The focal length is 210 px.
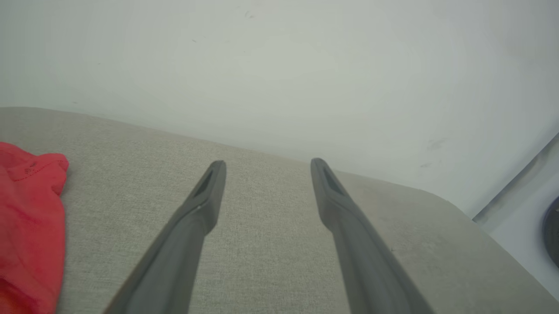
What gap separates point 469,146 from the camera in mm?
774

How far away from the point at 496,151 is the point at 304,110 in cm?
81.7

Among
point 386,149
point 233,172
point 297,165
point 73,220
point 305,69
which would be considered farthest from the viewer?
point 386,149

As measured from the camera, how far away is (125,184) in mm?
267

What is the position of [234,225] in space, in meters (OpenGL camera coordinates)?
(-0.055, -0.095, -0.266)

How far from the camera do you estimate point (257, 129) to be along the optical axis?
0.631m

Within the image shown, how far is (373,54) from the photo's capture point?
0.572m

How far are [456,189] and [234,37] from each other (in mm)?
1039

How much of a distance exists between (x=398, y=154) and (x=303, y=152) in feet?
1.144

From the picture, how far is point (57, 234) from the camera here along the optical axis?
184mm

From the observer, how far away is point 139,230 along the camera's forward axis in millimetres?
220

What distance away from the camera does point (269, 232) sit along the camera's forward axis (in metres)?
0.275

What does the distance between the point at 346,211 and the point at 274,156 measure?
15.94 inches

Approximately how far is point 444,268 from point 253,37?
59.6 cm

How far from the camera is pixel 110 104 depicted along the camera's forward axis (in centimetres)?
54.7

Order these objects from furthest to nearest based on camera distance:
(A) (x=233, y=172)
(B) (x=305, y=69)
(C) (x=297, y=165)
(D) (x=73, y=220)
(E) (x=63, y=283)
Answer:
(B) (x=305, y=69)
(C) (x=297, y=165)
(A) (x=233, y=172)
(D) (x=73, y=220)
(E) (x=63, y=283)

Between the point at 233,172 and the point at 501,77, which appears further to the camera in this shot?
the point at 501,77

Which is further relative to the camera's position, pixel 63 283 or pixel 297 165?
pixel 297 165

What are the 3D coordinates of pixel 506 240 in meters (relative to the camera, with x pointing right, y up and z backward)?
(1.014, -0.405, -0.883)

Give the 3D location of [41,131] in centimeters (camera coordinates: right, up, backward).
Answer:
(-36.0, 2.8, -30.6)

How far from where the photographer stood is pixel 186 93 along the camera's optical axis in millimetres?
557

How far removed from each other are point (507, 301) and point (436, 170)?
578 mm

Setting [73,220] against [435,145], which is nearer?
[73,220]
